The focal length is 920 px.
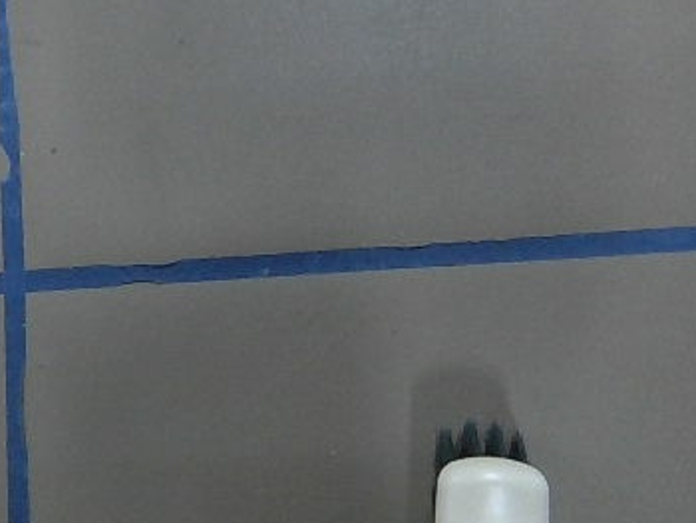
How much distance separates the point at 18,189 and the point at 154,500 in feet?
0.486

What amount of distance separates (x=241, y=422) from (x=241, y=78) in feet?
0.486

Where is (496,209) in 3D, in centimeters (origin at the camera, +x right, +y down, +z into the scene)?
(6.1, -2.2, 39.0)

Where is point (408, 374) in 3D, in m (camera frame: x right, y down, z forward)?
(0.025, 0.047, 0.389)

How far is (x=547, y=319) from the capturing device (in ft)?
1.272

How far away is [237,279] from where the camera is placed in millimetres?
393

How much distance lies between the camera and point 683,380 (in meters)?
0.385

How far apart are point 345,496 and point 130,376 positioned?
104mm

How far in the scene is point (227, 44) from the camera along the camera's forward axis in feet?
1.300

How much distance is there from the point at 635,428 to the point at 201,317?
0.599ft

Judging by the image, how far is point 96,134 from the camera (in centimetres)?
39.7

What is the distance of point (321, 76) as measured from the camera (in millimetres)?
394

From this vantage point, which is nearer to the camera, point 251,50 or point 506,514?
point 506,514

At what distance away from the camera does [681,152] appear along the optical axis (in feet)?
1.271

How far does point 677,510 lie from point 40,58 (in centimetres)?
32.8

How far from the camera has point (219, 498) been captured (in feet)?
1.282

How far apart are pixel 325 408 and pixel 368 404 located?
0.018 m

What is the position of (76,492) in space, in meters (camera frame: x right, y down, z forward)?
(-0.117, 0.100, 0.393)

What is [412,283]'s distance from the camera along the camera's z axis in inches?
15.36

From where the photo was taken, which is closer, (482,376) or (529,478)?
(529,478)
